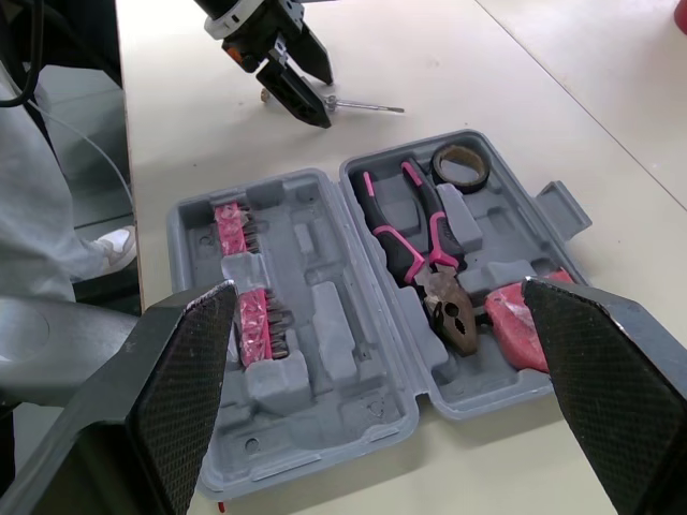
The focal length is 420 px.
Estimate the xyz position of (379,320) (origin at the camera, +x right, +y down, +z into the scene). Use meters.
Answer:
(0.023, 0.036, 0.247)

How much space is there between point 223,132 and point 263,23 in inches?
3.92

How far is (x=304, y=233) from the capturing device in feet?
0.978

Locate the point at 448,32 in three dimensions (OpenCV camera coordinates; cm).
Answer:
(11.8, -24.7, 44.6)

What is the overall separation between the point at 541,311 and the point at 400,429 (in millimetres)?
143

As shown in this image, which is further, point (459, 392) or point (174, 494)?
point (459, 392)

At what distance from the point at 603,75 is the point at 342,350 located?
14.79 inches

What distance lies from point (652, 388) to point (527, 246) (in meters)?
0.237

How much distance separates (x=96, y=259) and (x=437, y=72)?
101.0 centimetres

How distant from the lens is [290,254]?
291mm

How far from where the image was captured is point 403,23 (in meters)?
0.459

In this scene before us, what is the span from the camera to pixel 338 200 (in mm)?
302

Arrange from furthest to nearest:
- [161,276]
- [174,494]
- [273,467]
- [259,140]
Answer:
[259,140], [161,276], [273,467], [174,494]

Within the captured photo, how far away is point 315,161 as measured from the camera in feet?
1.137

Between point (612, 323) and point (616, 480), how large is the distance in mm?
27

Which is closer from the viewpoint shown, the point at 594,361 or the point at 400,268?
the point at 594,361

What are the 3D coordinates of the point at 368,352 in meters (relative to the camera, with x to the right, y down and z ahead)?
(0.017, 0.054, 0.243)

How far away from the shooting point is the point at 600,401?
0.072m

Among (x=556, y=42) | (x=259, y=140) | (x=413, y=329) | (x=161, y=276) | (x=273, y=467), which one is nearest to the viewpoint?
(x=273, y=467)

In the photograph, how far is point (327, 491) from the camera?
0.701ft

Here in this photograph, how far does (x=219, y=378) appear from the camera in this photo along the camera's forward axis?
89mm

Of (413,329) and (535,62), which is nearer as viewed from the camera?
(413,329)

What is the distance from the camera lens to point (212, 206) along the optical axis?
309 mm
